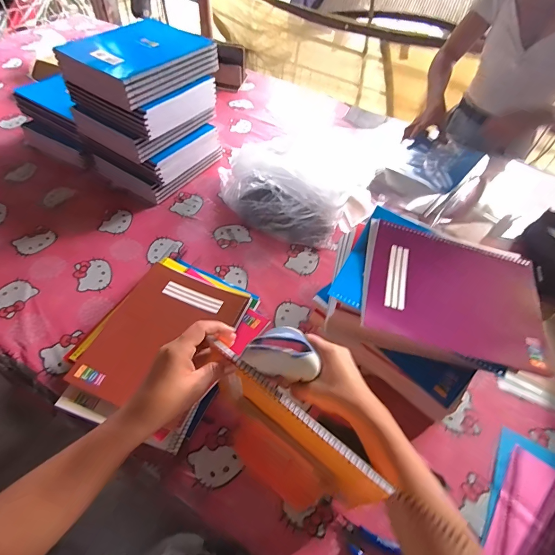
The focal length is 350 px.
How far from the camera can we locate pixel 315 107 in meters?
1.21

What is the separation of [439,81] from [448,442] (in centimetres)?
106.5

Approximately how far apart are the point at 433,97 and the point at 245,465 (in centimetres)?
109.7

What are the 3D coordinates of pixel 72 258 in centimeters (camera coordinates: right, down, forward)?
(-42.9, -4.0, 72.8)

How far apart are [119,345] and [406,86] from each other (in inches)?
66.82

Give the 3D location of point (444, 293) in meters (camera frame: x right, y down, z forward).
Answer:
(0.245, 0.024, 0.509)

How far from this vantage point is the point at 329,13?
1.66m

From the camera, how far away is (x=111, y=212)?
821 millimetres

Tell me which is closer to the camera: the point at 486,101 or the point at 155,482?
the point at 155,482

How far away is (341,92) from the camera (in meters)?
1.88

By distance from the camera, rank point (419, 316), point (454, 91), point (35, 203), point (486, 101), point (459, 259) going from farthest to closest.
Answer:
point (454, 91) > point (486, 101) > point (35, 203) > point (459, 259) > point (419, 316)

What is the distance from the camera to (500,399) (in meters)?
0.61

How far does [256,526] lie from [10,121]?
1.22 m

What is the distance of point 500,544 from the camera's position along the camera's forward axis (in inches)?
18.77

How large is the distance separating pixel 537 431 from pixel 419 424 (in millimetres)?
203

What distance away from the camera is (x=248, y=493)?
49.2cm

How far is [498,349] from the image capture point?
1.525 ft

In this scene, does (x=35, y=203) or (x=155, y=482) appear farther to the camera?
(x=35, y=203)

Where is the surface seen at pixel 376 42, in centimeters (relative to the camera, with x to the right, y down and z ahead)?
(45.0, -107.4, 158.8)

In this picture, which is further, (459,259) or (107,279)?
(107,279)

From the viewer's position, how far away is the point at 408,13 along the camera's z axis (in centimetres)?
151.7

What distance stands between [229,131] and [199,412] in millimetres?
855

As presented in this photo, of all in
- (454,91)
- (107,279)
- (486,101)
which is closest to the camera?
(107,279)
